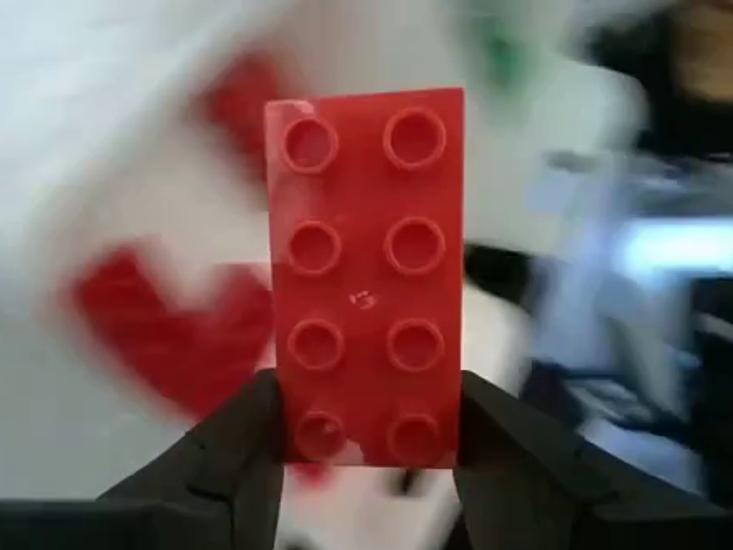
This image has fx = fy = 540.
<question>will need to grip the red block at (x=365, y=149), how wide is it
Roughly is fine. Write numbers in words.</question>
<answer>three centimetres</answer>
<question>How long does the red block at (x=365, y=149) measure from end to end? Roughly is fine. Write numbers in words.</question>
<answer>six centimetres</answer>
